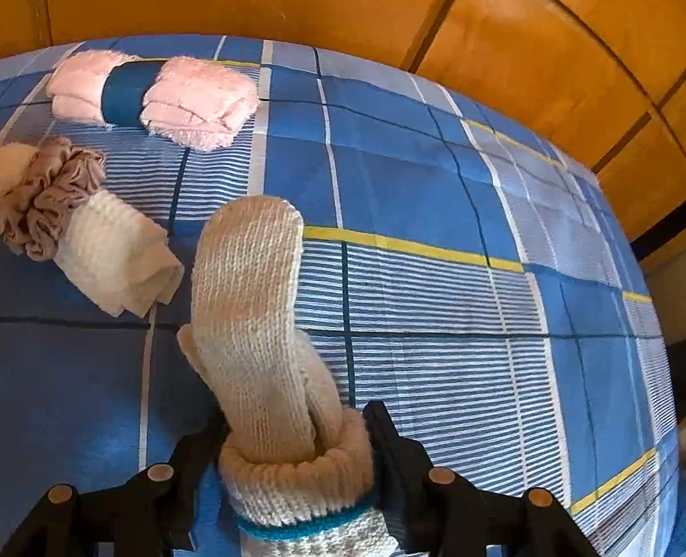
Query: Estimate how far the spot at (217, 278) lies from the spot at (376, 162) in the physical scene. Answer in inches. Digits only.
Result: 5.5
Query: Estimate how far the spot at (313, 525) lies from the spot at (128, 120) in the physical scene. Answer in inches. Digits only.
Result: 7.6
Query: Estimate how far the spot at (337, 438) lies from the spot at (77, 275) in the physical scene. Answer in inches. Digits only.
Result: 4.3
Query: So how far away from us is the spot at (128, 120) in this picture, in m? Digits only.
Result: 0.143
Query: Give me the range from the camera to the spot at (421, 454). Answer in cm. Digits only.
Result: 8.2
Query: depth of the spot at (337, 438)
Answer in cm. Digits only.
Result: 8.5
